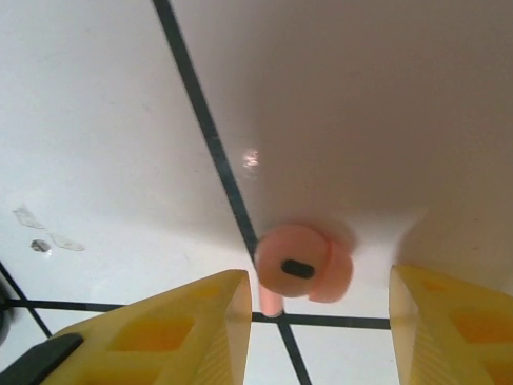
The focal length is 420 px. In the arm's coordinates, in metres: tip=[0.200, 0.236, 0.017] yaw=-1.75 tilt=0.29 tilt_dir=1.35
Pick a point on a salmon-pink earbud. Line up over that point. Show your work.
Salmon-pink earbud: pixel (299, 263)
Spot straight below the gripper: (318, 290)
Error right in the image ~ -0.003 m
Error up in the image ~ 0.009 m
Image right, in the arm's axes = (cos(yaw), sin(yaw)) = (cos(-1.75), sin(-1.75)) = (-0.178, -0.984)
Image up, in the arm's axes = (-sin(yaw), cos(yaw)) = (0.984, -0.178)
Move = error right * image right + error up * image up = -0.003 * (-0.178, -0.984) + 0.009 * (0.984, -0.178) = (0.009, 0.001) m
Goal = tip + move = (0.200, 0.236) + (0.009, 0.001) = (0.209, 0.237) m
Distance to move = sqrt(0.009**2 + 0.001**2) = 0.009 m
Already lined up (within 0.02 m)? 0.009 < 0.02, so yes
